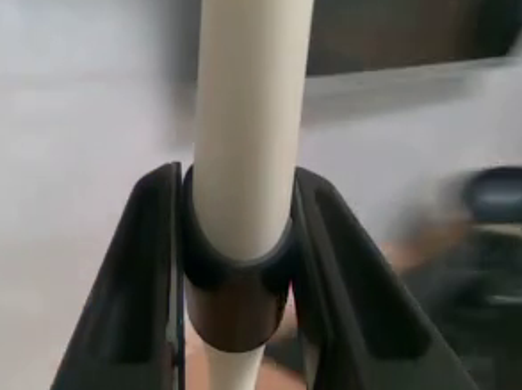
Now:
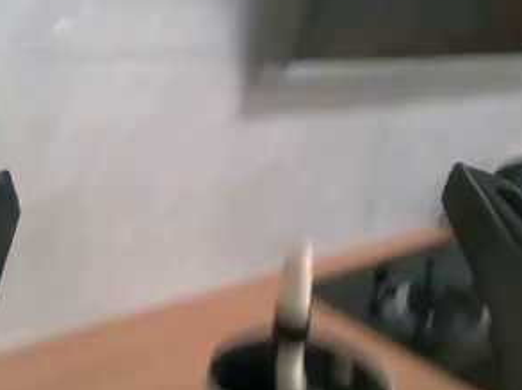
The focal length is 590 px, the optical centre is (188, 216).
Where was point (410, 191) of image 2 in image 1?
[367, 217]
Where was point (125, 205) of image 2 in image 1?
[30, 280]
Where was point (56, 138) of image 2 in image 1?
out of view
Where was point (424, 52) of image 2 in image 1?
[387, 65]
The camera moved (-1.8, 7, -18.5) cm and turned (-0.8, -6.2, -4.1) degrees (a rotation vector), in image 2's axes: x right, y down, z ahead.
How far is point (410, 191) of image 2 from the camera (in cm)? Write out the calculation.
Match in image 1: (367, 217)
Lens distortion: small
With the camera's turn undone = (367, 217) rotated by (0.8, 6.2, 4.1) degrees = (439, 224)
Disparity in y = 224 - 191 = 33 px
Pixels from centre = 224 - 216 = 8 px
Depth = (focal length * move down - pixels from centre * move ahead) / disparity = (590 * 7 - 8 * (-18.5)) / 33 = (4130 - (-148)) / 33 = 4278 / 33 = 129.6 cm
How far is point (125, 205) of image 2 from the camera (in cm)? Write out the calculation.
Match in image 1: (30, 280)
Lens distortion: small
With the camera's turn undone = (30, 280) rotated by (0.8, 6.2, 4.1) degrees = (93, 261)
Disparity in y = 261 - 205 = 56 px
Pixels from centre = 261 - 216 = 45 px
Depth = (focal length * move down - pixels from centre * move ahead) / disparity = (590 * 7 - 45 * (-18.5)) / 56 = (4130 - (-832.5)) / 56 = 4962.5 / 56 = 88.6 cm
